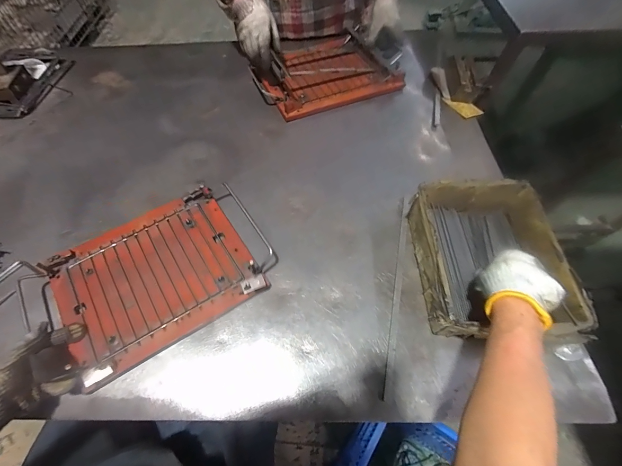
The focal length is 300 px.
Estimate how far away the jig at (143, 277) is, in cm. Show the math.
Endpoints: (40, 381), (269, 245)
True size ≈ 44.1 cm
Apparent size = √((269 - 40)² + (381 - 245)²) = 266 px
Distance from the camera = focal length × true size / apparent size = 300 × 44.1 / 266 = 49.7 cm
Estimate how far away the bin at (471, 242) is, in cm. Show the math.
Endpoints: (422, 296), (589, 297)
True size ≈ 25.4 cm
Apparent size = √((589 - 422)² + (297 - 296)²) = 167 px
Distance from the camera = focal length × true size / apparent size = 300 × 25.4 / 167 = 45.6 cm
